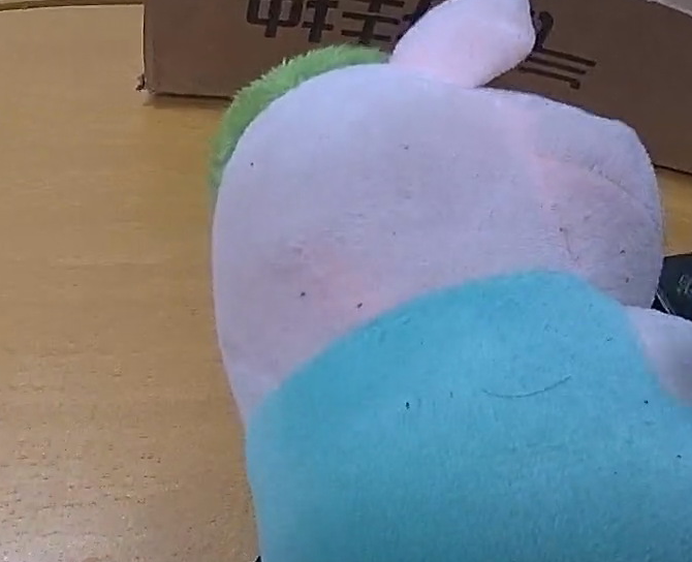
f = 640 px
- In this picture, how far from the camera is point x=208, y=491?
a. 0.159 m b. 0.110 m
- a
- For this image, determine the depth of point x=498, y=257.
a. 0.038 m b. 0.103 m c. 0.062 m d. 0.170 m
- b
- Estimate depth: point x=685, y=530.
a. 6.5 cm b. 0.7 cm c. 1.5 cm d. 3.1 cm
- a
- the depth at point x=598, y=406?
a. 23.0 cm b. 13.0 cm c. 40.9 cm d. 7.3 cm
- d
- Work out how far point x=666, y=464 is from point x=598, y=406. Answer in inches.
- 0.4 in.
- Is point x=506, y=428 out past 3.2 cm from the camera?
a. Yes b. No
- a
